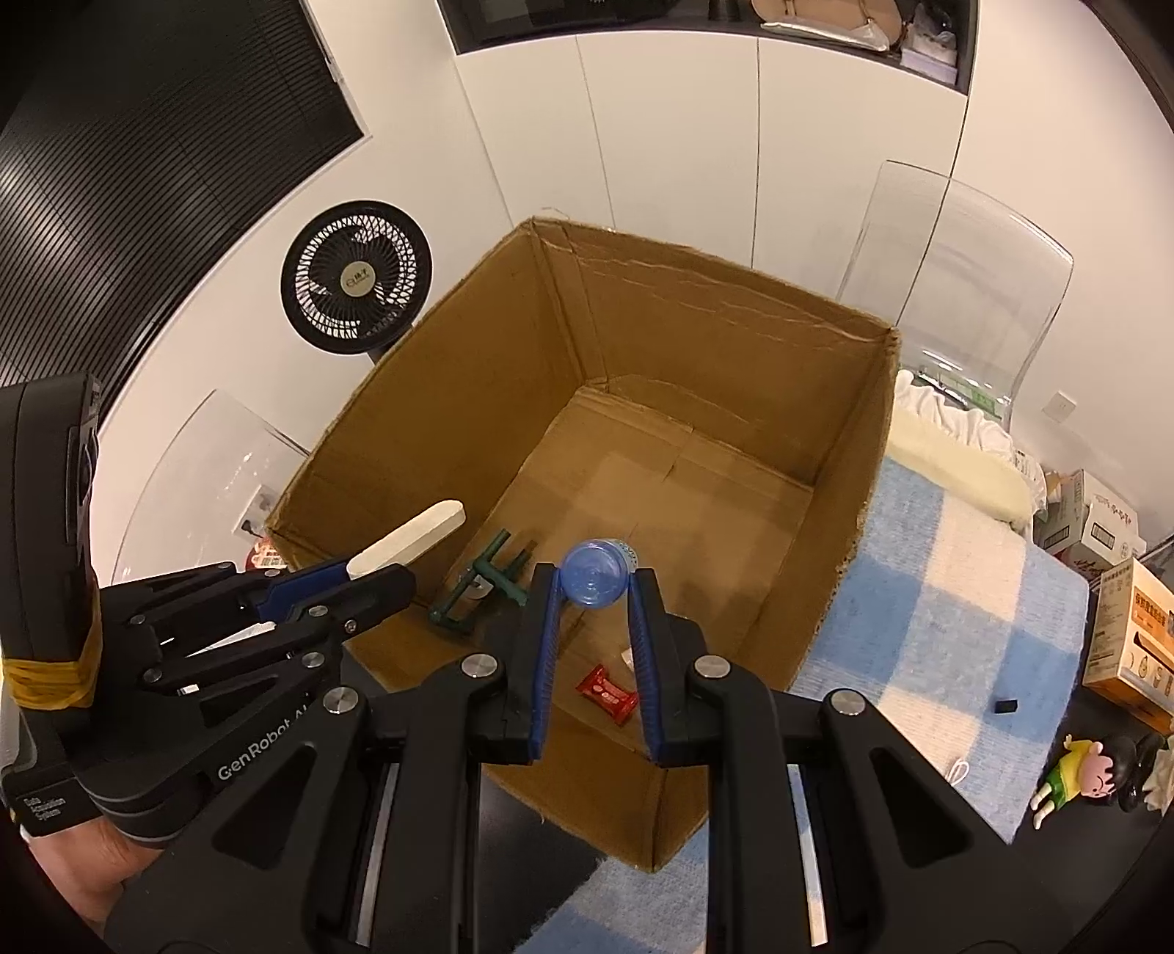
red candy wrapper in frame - Y
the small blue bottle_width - 2.0 cm
